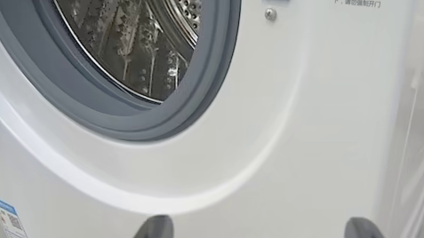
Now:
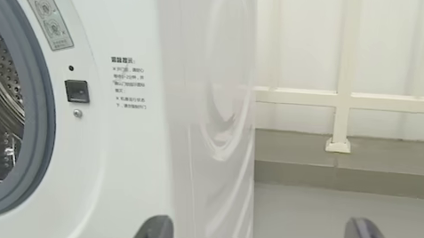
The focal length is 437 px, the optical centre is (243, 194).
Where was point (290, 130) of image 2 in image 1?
out of view
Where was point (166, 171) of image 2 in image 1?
[388, 107]
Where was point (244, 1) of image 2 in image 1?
out of view
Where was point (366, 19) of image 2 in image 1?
out of view
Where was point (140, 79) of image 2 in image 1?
out of view
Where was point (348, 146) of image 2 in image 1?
out of view
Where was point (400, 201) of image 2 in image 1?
out of view
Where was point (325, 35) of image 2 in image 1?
out of view
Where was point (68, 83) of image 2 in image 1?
out of view
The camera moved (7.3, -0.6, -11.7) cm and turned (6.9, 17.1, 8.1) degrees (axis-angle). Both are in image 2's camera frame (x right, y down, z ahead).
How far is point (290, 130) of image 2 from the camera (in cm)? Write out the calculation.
Match in image 1: out of view, so can't triangulate
Depth by eye: about 142.0 cm
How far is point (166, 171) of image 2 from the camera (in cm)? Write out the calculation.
Match in image 1: (388, 107)
Lens distortion: small
With the camera's turn undone = (388, 107) rotated by (-6.9, -17.1, -8.1) degrees = (243, 154)
Parallax in x = 243 - 166 = 77 px
Pixels from centre = 243 - 243 = 0 px
Depth = (focal length * move right - pixels from centre * move ahead) / parallax = (437 * 7.3 - 0 * (-11.7)) / 77 = (3190.1 - 0) / 77 = 3190.1 / 77 = 41.4 cm
